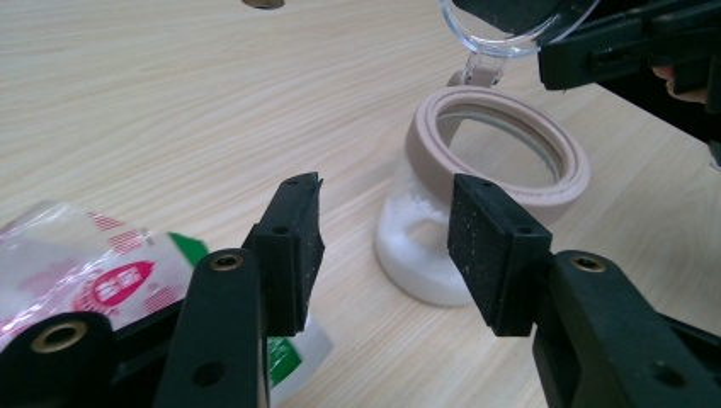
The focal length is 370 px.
(1) Measured from the camera, is the spot at pixel 480,243 farther than the spot at pixel 94,250?
Solution: No.
(2) Which of the spot at pixel 679,17 or the spot at pixel 596,293 is the shorter distance from the camera?
Solution: The spot at pixel 596,293.
(3) As seen in the photo, which lies farther from the camera: the spot at pixel 34,313 or the spot at pixel 339,225?
Solution: The spot at pixel 339,225.
(4) The spot at pixel 631,119 is how far from the camera?
Solution: 15.2 inches.
(5) Please compute the straight-line distance between the spot at pixel 94,250 and the spot at pixel 679,17.
Solution: 10.2 inches.
(6) How far is the spot at pixel 596,293 to the spot at pixel 34,313?
Solution: 6.8 inches.
